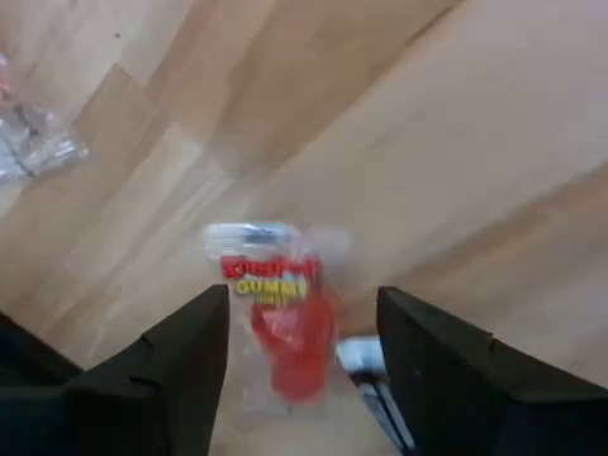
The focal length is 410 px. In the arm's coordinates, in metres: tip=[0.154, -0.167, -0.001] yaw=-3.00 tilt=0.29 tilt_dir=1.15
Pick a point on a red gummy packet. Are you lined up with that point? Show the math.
Red gummy packet: at (283, 322)
Spot straight below the gripper: (306, 288)
Offset right in the picture ~ -0.006 m
Offset up in the picture ~ -0.012 m
Picture right, in the arm's axes = (cos(yaw), sin(yaw)) = (cos(-3.00), sin(-3.00)) = (-0.990, -0.141)
Picture up, in the arm's axes = (-sin(yaw), cos(yaw)) = (0.141, -0.990)
Move = offset right * picture right + offset up * picture up = -0.006 * (-0.990, -0.141) + (-0.012) * (0.141, -0.990) = (0.004, 0.013) m
New position = tip + move = (0.154, -0.167) + (0.004, 0.013) = (0.158, -0.154) m
Length of the move = sqrt(0.004**2 + 0.013**2) = 0.014 m
Lined up (within 0.02 m)? 0.014 < 0.02, so yes
